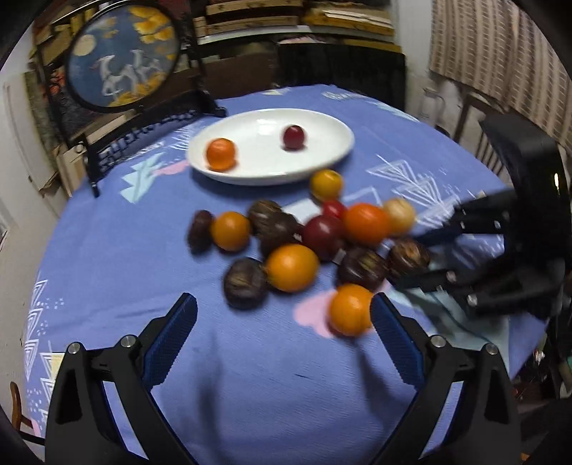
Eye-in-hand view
breadth of the orange fruit near [292, 265]: 3.9 cm
the dark wrinkled fruit near [245, 284] depth estimate: 16.3 cm
depth to the orange fruit near [292, 265]: 15.9 cm
the white plate distance from viewpoint: 30.1 cm
